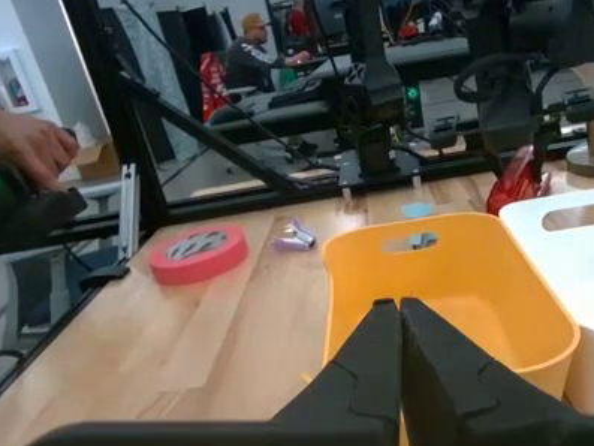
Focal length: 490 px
- Point [56, 32] or point [365, 391], farther from camera?
a. point [56, 32]
b. point [365, 391]
- a. point [56, 32]
- Point [99, 368] or point [133, 249], farther from camera?
a. point [99, 368]
b. point [133, 249]
- b. point [133, 249]
- Point [430, 321] or point [255, 0], farther from camera?
a. point [255, 0]
b. point [430, 321]
- a. point [255, 0]
